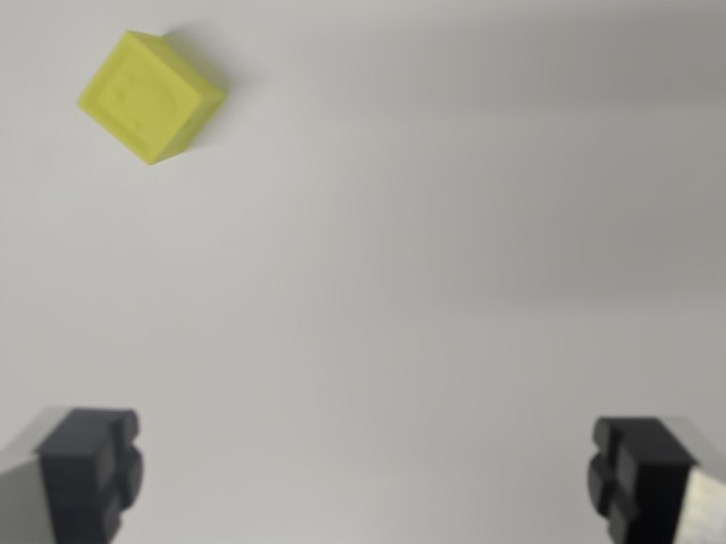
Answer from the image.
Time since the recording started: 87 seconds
Looking at this photo, is the spot at x=351, y=320 or the yellow cube located at x=151, y=96 farther from where the picture was taken? spot at x=351, y=320
The spot at x=342, y=484 vs the spot at x=277, y=31: is the first one nearer the camera? Nope.
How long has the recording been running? The recording has been running for 87 seconds.
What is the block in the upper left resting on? The block is resting on a plain, pale grey surface.
Could you tell me how far apart the spot at x=179, y=374 and the spot at x=351, y=320 really are in centimeters? Just the number. 14.2
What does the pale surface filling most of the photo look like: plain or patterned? Plain and smooth
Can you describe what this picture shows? A small yellow-green block sits on a plain, pale surface, with two dark gripper fingers visible at the bottom corners.
